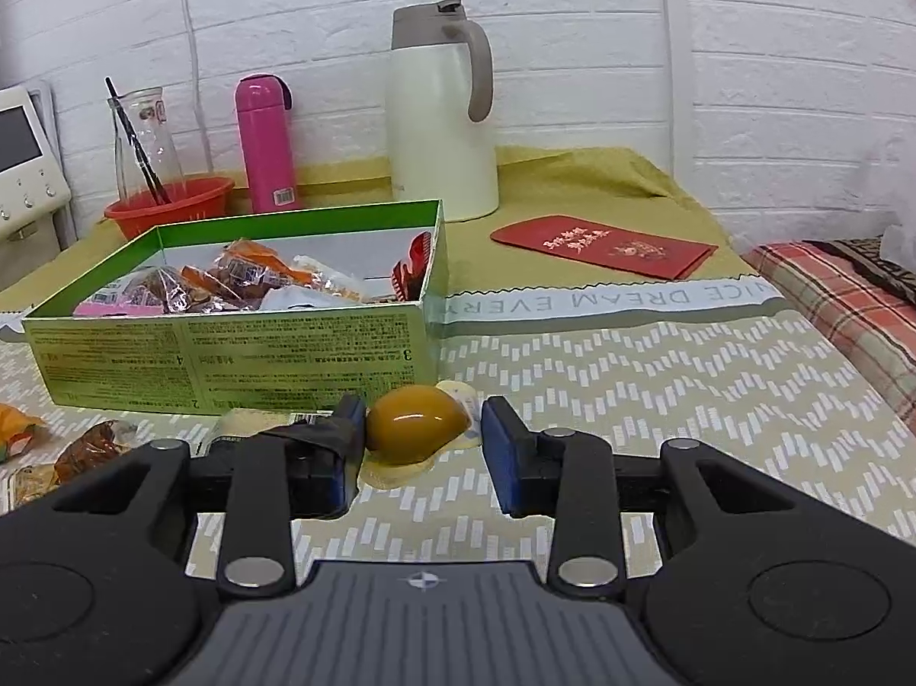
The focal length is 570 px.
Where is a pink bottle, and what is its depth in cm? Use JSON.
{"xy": [266, 143], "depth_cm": 71.4}
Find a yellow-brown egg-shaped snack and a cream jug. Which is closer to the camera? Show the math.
Yellow-brown egg-shaped snack: pixel (415, 434), depth ≈ 12.5 cm
Cream jug: pixel (442, 116), depth ≈ 64.5 cm
Compare the depths: 12.5 < 64.5
Closer to the camera: yellow-brown egg-shaped snack
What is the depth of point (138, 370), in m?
0.325
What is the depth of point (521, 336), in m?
0.396
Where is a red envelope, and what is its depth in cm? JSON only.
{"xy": [601, 246], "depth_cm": 54.4}
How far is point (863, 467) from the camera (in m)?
0.210
